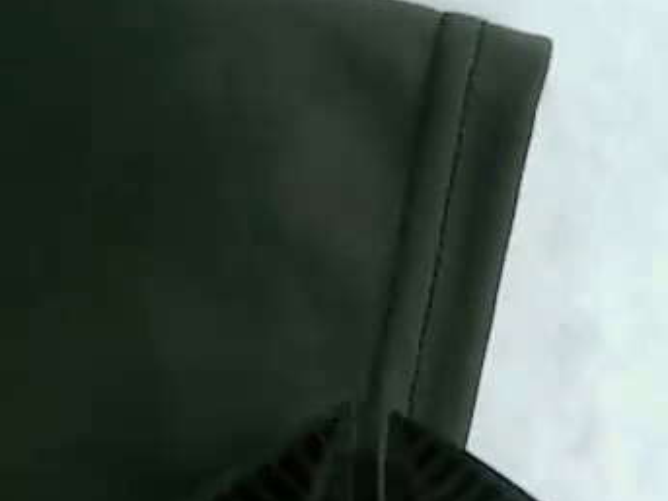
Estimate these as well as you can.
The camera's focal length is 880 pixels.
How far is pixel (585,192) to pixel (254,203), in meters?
~0.058 m
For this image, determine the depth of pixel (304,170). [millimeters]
~153 mm
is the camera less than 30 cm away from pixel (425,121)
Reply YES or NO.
YES
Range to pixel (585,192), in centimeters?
~15.4 cm
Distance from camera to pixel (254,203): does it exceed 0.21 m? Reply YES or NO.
NO
